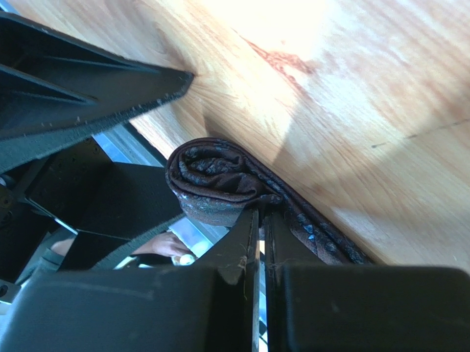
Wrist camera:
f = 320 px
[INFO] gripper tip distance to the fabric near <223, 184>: 0.024 metres
